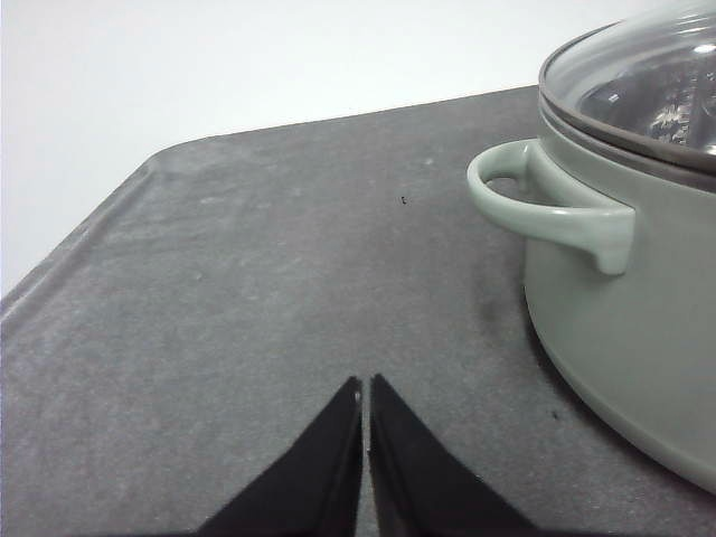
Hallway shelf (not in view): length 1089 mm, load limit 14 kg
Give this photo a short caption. Pale green lidded pot on a grey surface
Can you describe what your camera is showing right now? I'm looking at a mostly bare dark grey surface with a plain white background behind it. On the right is part of a pale green pot with a loop handle and a clear lid with a metal rim. The dark tips of my gripper point up from the bottom of the view.
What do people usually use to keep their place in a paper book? A bookmark
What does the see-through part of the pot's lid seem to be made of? Glass, by the look of it
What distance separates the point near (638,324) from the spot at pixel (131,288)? Looks like 38 cm.
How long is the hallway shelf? 1089 mm
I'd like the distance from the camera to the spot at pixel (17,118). Looks like 73 cm.
